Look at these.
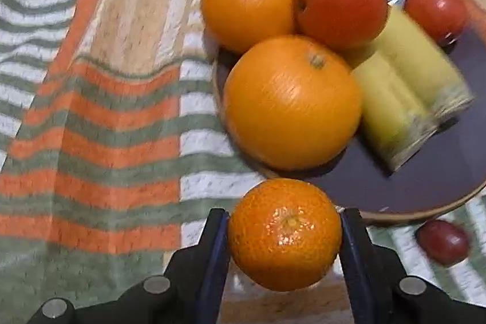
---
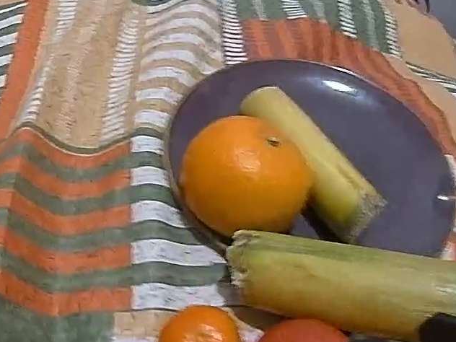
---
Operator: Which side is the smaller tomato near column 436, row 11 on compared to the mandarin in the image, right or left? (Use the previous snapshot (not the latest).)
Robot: Right
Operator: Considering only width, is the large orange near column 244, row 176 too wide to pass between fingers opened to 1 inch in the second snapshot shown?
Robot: Yep
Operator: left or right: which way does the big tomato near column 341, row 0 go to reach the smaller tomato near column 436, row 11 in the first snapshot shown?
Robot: Right
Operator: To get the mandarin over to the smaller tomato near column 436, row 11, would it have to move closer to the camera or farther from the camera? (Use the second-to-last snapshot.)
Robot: Farther
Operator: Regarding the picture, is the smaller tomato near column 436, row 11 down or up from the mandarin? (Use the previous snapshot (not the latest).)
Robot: Up
